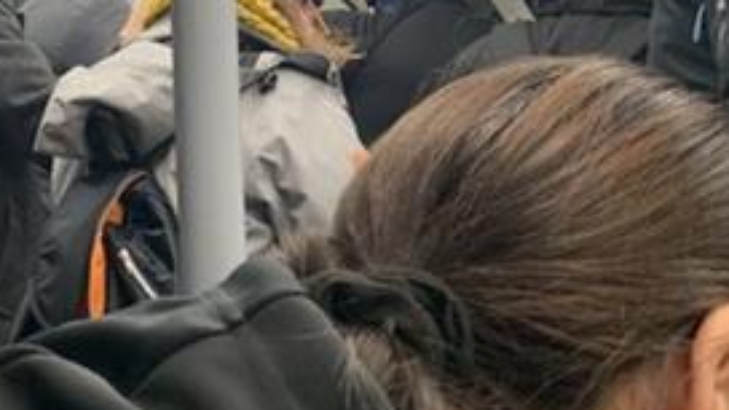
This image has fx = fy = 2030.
Give the true size of the backpack at pixel column 119, row 223 along its longest axis. It's 0.47 meters long.
